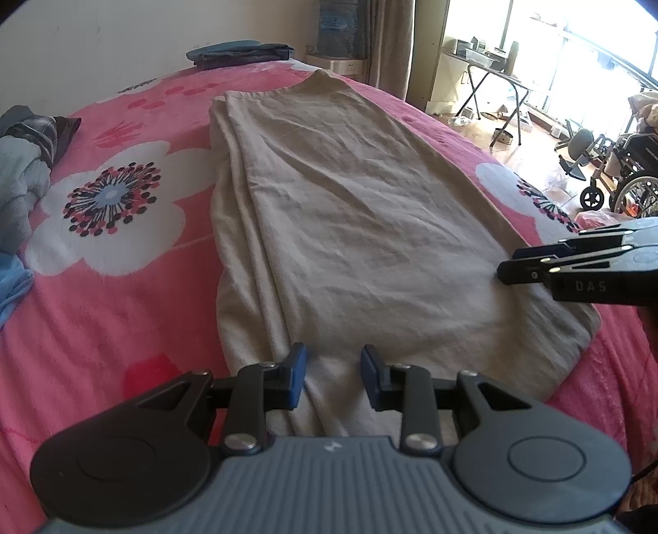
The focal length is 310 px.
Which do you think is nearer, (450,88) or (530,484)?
(530,484)

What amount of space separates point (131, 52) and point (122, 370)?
1.652 meters

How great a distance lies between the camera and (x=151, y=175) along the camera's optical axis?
286 millimetres

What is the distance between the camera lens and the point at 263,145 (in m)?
0.258

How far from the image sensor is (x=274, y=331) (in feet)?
0.502

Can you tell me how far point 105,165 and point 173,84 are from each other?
1.262 ft

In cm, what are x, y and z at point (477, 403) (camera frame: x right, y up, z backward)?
(3.9, -3.3, -7.2)

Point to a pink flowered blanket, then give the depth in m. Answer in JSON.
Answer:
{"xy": [103, 287], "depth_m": 0.193}

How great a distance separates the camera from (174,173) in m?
0.287

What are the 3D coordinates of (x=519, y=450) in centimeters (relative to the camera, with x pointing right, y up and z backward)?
(4.1, -3.7, -5.1)

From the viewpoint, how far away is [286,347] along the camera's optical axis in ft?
0.498

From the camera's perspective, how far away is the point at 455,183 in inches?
10.52

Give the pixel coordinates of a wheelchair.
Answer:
[629, 176]

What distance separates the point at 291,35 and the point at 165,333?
1809 mm

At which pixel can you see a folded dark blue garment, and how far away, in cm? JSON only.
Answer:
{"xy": [241, 51], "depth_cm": 59.5}

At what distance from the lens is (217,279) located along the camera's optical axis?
20.7 cm

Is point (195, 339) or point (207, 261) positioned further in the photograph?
point (207, 261)

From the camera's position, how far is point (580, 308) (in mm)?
189

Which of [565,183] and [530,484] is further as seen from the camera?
[565,183]

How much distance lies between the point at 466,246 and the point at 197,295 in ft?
0.663

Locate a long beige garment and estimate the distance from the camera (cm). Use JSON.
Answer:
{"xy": [350, 205], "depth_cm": 22.8}
